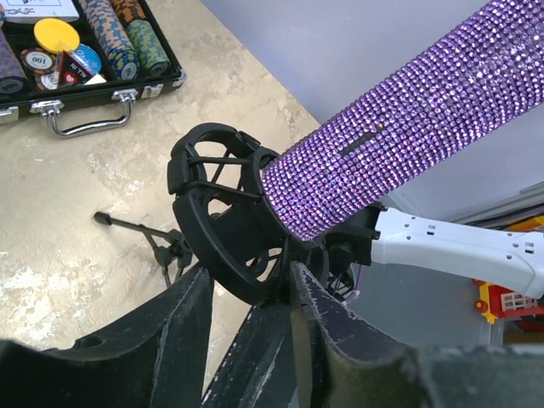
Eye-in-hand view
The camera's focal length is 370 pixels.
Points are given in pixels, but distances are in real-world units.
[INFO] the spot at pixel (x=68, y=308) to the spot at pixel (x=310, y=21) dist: 57.7 centimeters.
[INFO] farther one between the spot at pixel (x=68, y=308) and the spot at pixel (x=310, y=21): The spot at pixel (x=310, y=21).
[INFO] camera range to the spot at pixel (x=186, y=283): 11.3 centimeters.
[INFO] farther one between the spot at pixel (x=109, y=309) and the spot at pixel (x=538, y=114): The spot at pixel (x=538, y=114).
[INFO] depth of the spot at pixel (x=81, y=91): 44.0 centimeters.
